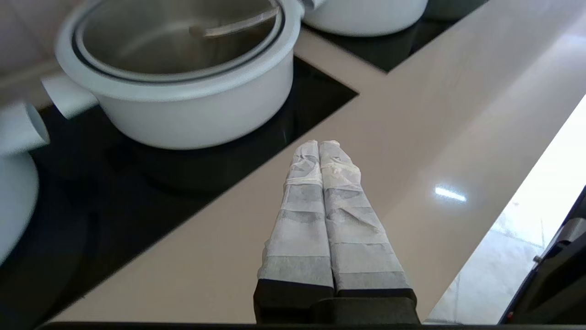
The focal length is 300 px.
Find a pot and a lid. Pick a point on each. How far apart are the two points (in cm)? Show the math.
Pot: pixel (184, 103), depth ≈ 35.5 cm
Lid: pixel (137, 40), depth ≈ 54.2 cm
Gap across the image ≈ 22.3 cm
Depth gap = 54.2 − 35.5 = 18.7 cm
Distance = √(gap across the image² + depth gap²) = √(22.3² + 18.7²) = 29.1 cm
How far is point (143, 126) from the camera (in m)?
0.39
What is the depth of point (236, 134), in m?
0.44
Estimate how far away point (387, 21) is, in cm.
59.6
